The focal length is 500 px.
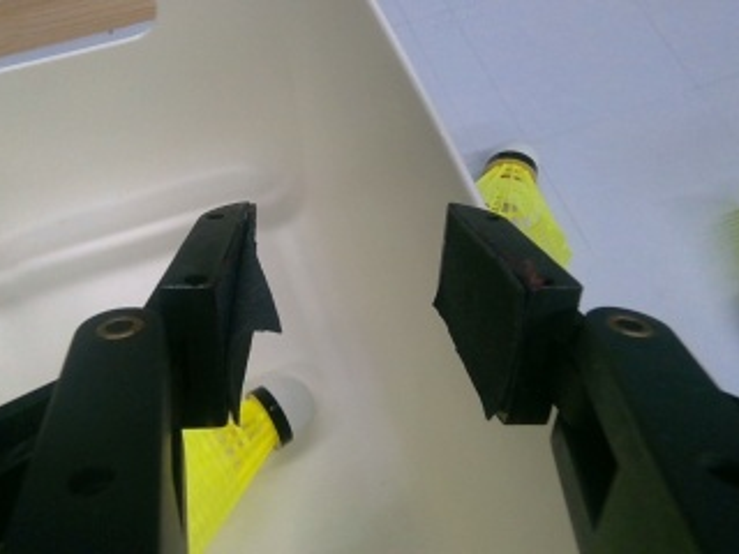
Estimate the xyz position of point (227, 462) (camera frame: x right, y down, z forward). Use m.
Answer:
(-0.054, 0.071, 0.185)

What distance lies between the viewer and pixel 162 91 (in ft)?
0.67

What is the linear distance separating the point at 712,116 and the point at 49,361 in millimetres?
389

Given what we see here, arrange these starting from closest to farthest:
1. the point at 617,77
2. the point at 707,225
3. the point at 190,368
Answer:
1. the point at 190,368
2. the point at 707,225
3. the point at 617,77

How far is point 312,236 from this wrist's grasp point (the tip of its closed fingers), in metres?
0.15

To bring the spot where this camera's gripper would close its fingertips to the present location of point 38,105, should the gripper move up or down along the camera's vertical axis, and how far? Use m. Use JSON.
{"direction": "up", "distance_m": 0.063}

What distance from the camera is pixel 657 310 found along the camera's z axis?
0.27 m

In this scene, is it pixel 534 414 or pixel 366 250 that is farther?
pixel 366 250

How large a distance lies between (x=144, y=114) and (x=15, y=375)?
0.430 feet

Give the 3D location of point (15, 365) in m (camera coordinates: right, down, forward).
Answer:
(-0.161, 0.040, 0.213)

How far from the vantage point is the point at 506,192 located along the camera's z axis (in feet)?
0.79

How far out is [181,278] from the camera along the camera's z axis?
0.08 m

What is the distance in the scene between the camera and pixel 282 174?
10.31 inches

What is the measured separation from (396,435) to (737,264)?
0.21 meters

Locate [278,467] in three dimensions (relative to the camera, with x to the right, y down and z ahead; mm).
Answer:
(-41, 84, 218)

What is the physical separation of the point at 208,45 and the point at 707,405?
0.636ft

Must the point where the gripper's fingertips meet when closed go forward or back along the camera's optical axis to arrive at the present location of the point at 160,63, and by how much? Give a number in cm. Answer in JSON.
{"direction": "forward", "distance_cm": 8.3}

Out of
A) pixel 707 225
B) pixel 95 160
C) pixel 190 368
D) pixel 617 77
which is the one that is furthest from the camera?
pixel 617 77

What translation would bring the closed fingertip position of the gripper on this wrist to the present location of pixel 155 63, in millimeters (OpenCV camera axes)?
(-79, -79, 82)

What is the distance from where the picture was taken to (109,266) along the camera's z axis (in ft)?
0.76

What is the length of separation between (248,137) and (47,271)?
0.12 m

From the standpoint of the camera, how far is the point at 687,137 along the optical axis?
311 mm

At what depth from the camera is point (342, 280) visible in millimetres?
252

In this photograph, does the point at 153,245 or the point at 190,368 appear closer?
the point at 190,368

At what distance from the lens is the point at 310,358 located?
236 millimetres

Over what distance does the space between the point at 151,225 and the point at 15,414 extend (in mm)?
193

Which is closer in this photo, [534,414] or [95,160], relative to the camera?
[534,414]
